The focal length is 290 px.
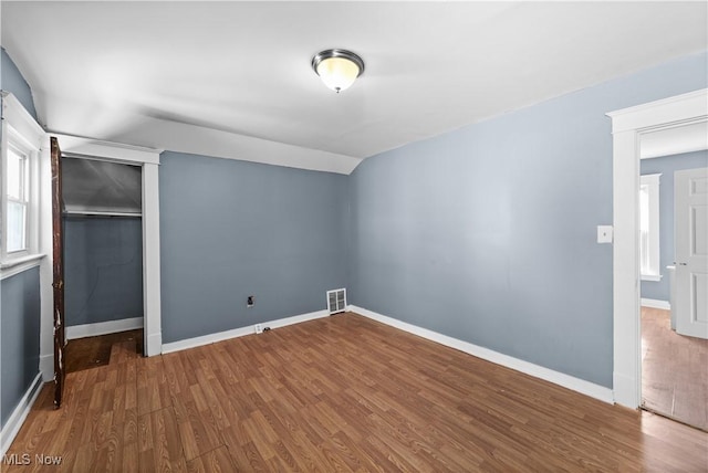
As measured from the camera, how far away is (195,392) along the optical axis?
2357 mm

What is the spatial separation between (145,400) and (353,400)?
162 centimetres

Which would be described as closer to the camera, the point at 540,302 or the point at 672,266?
the point at 540,302

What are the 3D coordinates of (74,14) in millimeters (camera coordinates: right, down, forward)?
(-1391, -1105, 1438)

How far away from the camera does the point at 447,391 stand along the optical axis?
2338 mm

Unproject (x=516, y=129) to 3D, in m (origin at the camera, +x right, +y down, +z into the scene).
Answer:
(1.50, -0.99, 2.67)

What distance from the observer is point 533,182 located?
2564 millimetres

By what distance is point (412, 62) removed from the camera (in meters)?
1.88

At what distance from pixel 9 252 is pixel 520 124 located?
419 cm

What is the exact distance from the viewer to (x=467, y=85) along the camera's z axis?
2.21m

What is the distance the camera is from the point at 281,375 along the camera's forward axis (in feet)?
8.67

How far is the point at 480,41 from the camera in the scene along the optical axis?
1.67 m

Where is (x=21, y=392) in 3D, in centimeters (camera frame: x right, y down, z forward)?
(-236, 111, 205)

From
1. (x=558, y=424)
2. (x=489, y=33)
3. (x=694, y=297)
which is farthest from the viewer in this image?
(x=694, y=297)

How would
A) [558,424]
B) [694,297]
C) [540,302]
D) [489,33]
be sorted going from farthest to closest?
1. [694,297]
2. [540,302]
3. [558,424]
4. [489,33]

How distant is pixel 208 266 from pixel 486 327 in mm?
3168

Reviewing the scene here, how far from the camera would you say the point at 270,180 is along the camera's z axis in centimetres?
391

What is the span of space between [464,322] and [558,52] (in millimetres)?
2453

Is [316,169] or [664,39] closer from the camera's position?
[664,39]

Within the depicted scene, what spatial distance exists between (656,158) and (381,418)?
18.9 feet

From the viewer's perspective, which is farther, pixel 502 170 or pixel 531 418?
pixel 502 170

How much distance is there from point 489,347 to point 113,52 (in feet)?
12.3

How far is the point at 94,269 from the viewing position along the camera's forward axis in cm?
379
